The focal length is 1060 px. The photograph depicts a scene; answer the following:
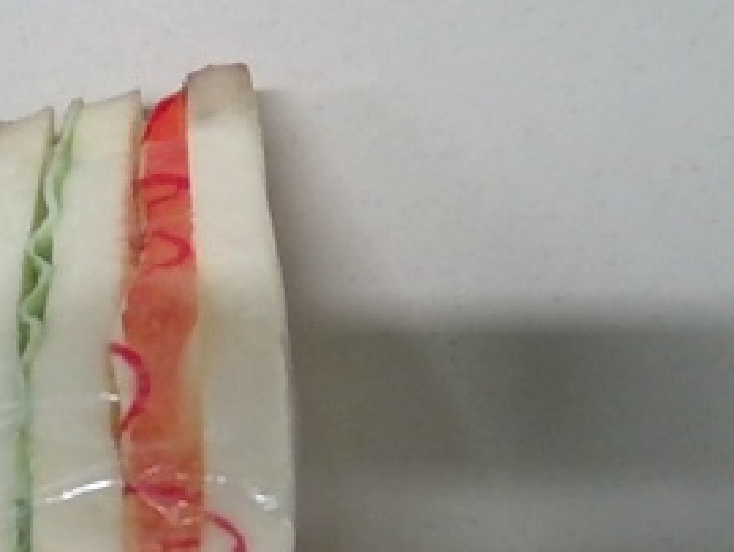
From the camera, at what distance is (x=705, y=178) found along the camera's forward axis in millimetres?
202

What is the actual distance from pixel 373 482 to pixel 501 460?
25mm

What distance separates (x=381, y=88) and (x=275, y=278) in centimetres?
4.8

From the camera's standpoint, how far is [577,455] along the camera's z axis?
20.9 centimetres

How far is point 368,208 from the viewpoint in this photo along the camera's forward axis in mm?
200

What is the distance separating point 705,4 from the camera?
0.649 feet

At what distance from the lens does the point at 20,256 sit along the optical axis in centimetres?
16.9

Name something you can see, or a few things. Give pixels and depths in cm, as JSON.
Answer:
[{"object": "tray", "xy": [683, 72], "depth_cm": 19.9}, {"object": "wrapped sandwich", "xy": [118, 534], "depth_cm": 14.0}]

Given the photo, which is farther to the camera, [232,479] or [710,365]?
[710,365]

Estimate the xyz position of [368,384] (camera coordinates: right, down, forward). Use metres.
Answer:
(0.000, 0.021, 0.205)

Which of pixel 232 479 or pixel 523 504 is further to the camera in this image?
pixel 523 504

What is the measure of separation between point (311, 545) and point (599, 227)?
0.08 m

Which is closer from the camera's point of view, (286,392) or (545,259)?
(286,392)

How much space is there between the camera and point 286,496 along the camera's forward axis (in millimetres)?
151

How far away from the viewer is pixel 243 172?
0.595 feet

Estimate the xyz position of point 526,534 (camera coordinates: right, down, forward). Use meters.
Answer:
(0.031, 0.051, 0.211)

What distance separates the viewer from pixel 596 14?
19.8cm

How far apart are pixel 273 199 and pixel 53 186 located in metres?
0.04
